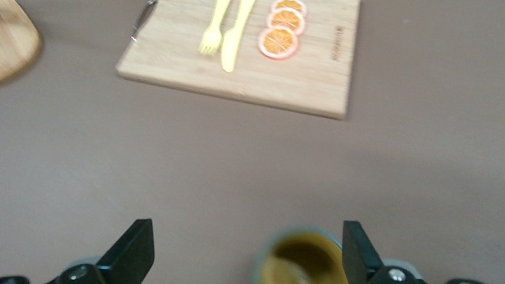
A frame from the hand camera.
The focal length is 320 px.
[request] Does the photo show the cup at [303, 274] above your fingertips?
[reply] no
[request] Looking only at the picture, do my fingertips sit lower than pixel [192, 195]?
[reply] yes
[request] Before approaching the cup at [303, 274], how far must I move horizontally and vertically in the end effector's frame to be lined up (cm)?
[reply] 4.0 right, 7.9 down
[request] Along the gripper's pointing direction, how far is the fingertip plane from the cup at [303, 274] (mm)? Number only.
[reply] 99
